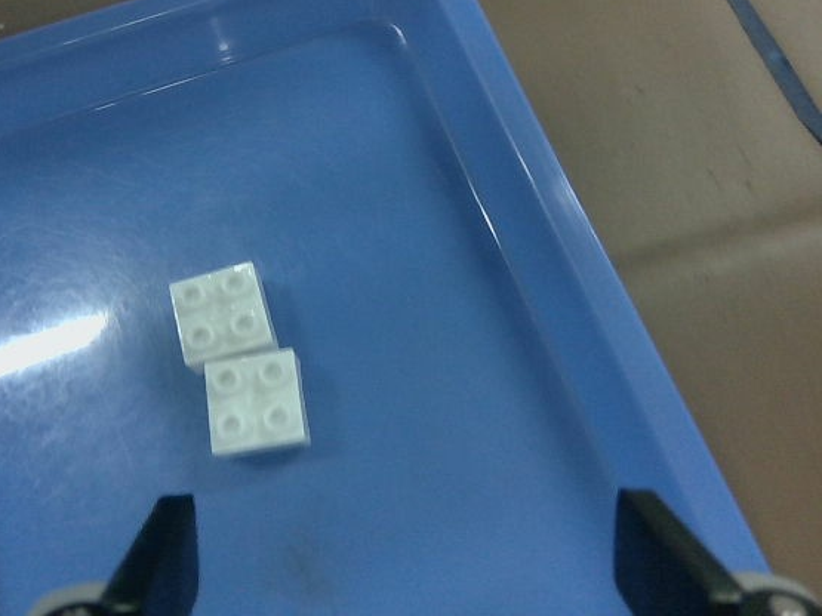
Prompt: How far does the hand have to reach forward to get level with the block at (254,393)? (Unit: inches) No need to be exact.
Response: About 3 in.

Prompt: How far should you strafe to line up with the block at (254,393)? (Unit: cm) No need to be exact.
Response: Should be 5 cm left.

